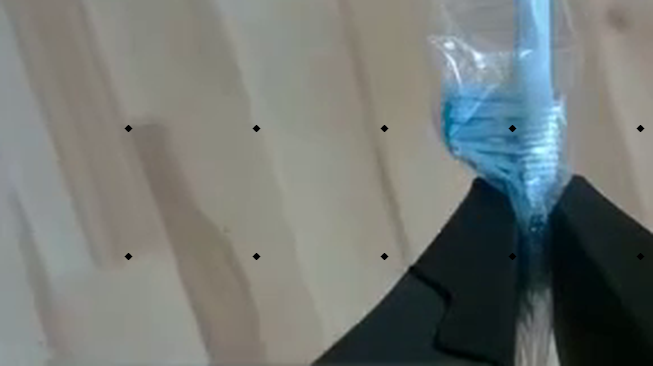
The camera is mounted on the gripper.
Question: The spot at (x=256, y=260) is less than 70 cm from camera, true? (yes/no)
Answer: Yes

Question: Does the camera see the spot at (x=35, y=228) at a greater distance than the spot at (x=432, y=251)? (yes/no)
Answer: Yes

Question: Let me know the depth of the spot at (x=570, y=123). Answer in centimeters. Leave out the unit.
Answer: 27.5

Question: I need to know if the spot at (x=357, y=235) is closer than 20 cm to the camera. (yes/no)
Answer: No

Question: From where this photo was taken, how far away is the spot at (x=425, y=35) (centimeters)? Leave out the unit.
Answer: 27.1

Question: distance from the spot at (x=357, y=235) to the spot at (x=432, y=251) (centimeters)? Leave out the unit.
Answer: 20.9

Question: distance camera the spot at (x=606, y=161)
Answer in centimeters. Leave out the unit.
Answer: 27.8

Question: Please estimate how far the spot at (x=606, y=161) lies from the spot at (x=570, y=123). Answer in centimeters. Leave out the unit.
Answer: 2.2

